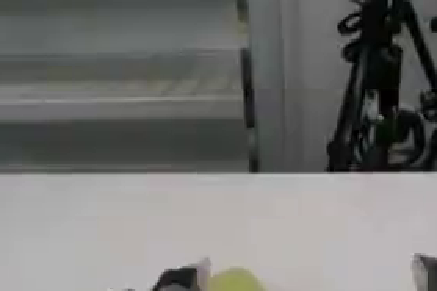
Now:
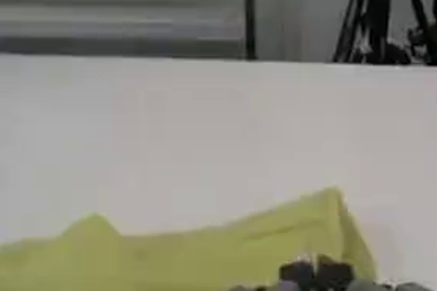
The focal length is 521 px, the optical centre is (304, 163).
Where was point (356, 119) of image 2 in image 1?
[393, 270]
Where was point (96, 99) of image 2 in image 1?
[67, 246]
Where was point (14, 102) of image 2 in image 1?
out of view
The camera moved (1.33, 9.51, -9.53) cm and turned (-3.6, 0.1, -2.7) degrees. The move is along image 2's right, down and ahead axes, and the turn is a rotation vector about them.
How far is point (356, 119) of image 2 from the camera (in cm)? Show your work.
In image 1: (393, 270)
Lens distortion: small
Corrected for the turn = (393, 270) rotated by (3.6, -0.1, 2.7) degrees = (387, 240)
Shift in y = 240 − 119 = 121 px
Pixels from centre = 240 − 163 = 77 px
Depth = (focal length × move down − pixels from centre × move ahead) ÷ shift = (521 × 9.51 − 77 × (-9.53)) ÷ 121 = (4954.71 − (-733.81)) ÷ 121 = 5688.52 ÷ 121 = 47.0 cm
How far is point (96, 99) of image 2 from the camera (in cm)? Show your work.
In image 1: (67, 246)
Lens distortion: small
Corrected for the turn = (67, 246) rotated by (3.6, -0.1, 2.7) degrees = (65, 202)
Shift in y = 202 − 99 = 103 px
Pixels from centre = 202 − 163 = 39 px
Depth = (focal length × move down − pixels from centre × move ahead) ÷ shift = (521 × 9.51 − 39 × (-9.53)) ÷ 103 = (4954.71 − (-371.67)) ÷ 103 = 5326.38 ÷ 103 = 51.7 cm
